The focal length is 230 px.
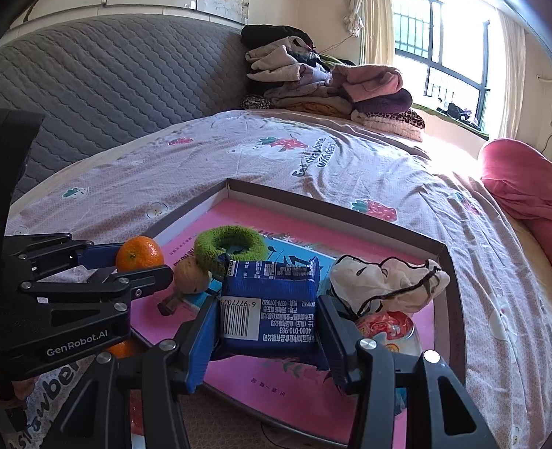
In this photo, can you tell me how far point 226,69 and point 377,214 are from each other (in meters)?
1.14

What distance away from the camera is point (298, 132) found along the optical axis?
0.62 meters

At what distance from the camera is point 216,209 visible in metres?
0.29

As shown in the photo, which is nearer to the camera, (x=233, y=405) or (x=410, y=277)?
(x=233, y=405)

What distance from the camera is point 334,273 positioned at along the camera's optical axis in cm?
16.2

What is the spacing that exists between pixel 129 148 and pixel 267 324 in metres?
0.66

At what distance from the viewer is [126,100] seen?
575 millimetres

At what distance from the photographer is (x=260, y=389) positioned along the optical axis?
0.12m

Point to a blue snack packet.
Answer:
(270, 297)

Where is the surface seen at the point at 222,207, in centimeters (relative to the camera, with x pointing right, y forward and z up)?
(-7.1, 29.5, 2.3)

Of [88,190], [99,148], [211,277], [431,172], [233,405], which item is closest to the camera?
[233,405]

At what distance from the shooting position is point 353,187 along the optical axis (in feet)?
1.21

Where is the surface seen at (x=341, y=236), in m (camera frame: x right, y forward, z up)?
(0.077, 0.257, -0.013)

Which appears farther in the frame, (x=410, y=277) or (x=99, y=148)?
(x=99, y=148)

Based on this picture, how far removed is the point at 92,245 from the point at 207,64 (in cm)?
110.8

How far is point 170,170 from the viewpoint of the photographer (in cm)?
39.1

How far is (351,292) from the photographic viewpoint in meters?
0.14

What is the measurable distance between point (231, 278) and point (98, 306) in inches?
2.84
